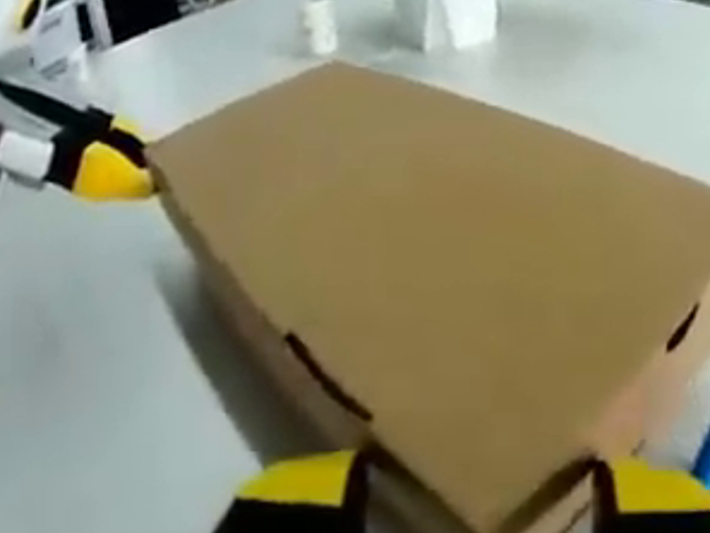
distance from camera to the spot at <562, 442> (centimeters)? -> 9.6 cm
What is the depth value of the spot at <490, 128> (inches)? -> 7.8 in
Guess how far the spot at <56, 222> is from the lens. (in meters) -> 0.463 m
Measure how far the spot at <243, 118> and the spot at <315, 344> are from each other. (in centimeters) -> 17.0 cm
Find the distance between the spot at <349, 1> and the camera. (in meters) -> 1.027 m
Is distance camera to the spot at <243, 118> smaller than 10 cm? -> no
